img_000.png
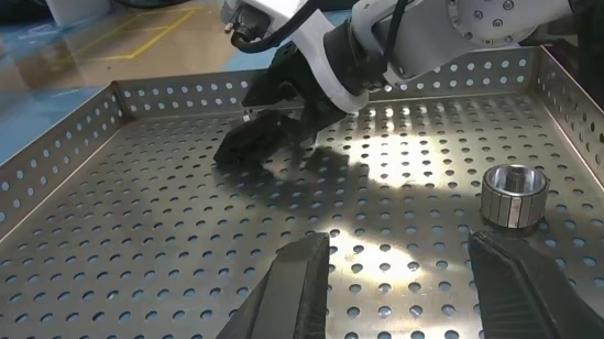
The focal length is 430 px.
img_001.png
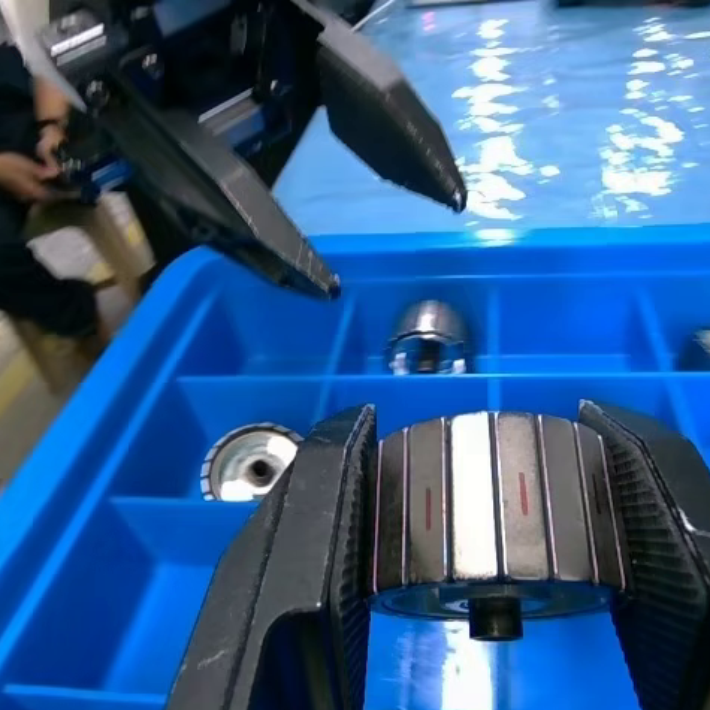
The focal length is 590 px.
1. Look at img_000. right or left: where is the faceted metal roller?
right
